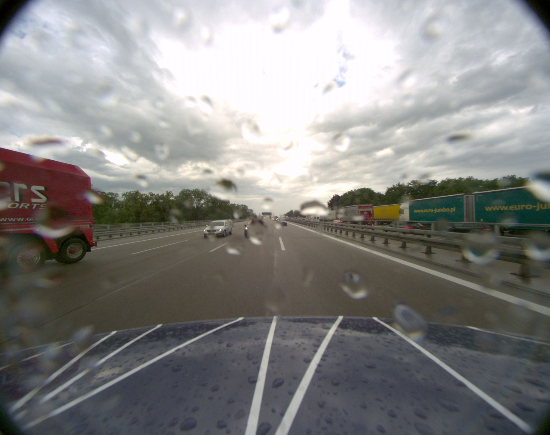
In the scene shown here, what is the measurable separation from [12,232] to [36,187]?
1.61 m

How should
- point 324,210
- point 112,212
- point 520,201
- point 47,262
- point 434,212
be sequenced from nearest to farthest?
point 47,262
point 520,201
point 434,212
point 112,212
point 324,210

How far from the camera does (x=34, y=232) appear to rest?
6314 mm

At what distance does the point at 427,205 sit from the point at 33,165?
32.0 metres

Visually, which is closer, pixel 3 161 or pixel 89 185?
pixel 3 161

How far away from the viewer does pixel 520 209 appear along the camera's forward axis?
14.8 metres

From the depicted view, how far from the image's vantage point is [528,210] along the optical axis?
14317 millimetres

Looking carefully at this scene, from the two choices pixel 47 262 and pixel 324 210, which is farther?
pixel 324 210

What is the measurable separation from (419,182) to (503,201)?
208 ft

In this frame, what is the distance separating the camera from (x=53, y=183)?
6.94 meters

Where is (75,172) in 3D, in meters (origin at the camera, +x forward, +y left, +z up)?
(8.02, 8.33, 1.96)

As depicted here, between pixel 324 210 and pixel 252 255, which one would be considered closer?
pixel 252 255

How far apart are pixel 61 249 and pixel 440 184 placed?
83.2 m

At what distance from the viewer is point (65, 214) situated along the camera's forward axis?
7296mm

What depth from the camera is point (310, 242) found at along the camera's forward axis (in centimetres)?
1222

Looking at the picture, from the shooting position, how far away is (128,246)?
12.9 meters

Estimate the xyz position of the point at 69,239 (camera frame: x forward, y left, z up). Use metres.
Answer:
(7.37, 7.90, -0.74)

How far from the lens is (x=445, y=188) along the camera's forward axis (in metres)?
60.1

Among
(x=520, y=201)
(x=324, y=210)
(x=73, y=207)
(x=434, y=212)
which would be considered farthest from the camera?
(x=324, y=210)

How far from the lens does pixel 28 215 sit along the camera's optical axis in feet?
20.3

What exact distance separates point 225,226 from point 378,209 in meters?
36.2

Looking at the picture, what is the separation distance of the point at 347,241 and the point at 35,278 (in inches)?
539

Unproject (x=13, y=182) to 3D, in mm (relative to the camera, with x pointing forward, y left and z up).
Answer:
(5869, 7982, 1124)
